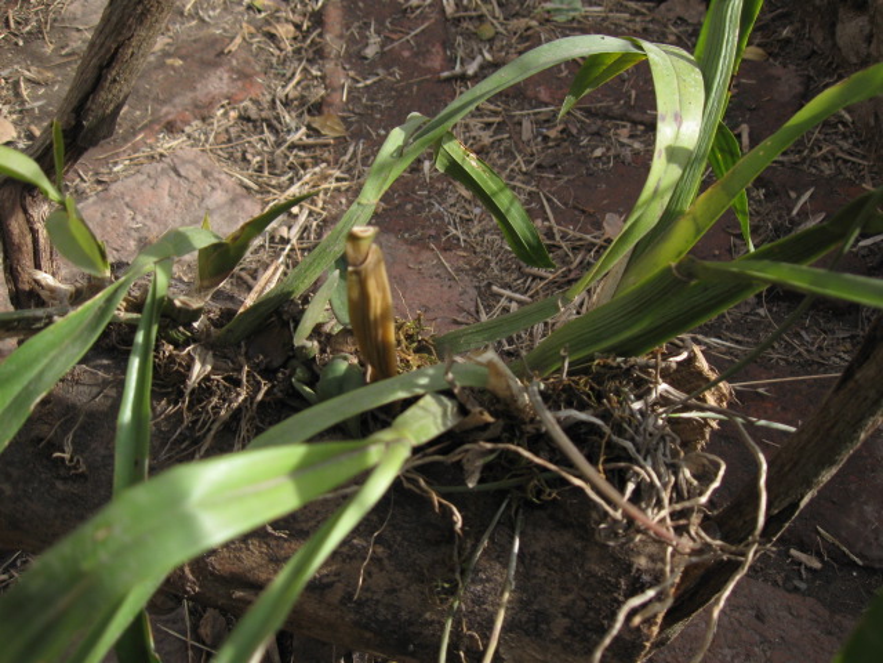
true width of the dry plant stalk at (370, 303) (millimeters) ... 21
the dry plant stalk at (370, 303) length (millimeters) ... 75
estimated depth of the dry plant stalk at (370, 303) (millimeters) ... 595
distance camera to the rock at (166, 203) (millimeters) ... 1043
